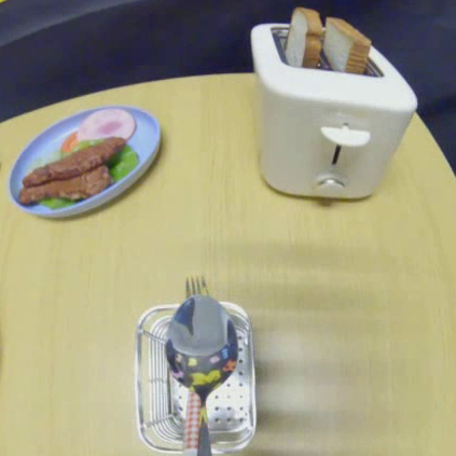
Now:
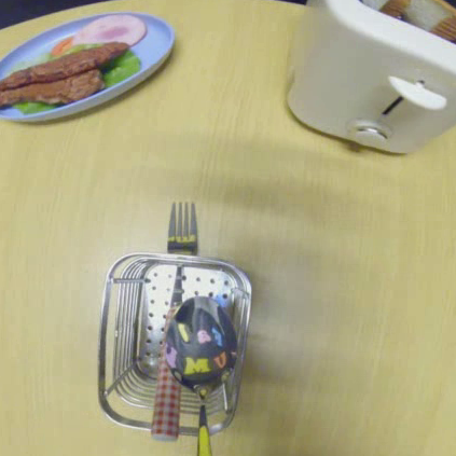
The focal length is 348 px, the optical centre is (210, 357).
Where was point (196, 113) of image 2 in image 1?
[191, 201]
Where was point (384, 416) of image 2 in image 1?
[412, 437]
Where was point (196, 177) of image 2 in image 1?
[202, 256]
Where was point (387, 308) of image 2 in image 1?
[387, 337]
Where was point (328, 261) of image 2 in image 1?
[325, 307]
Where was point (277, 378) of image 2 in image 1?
[301, 414]
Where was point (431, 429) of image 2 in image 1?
out of view
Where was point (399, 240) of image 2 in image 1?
[382, 276]
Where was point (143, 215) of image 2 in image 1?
[164, 295]
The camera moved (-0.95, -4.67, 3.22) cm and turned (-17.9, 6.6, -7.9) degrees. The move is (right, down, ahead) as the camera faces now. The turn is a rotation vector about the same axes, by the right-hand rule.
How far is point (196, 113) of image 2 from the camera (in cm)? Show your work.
Match in image 1: (191, 201)
Lens distortion: too large to triangulate
Depth by eye ≈ 22.9 cm
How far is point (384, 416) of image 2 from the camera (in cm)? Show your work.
Match in image 1: (412, 437)
Lens distortion: too large to triangulate
Depth by eye ≈ 29.2 cm
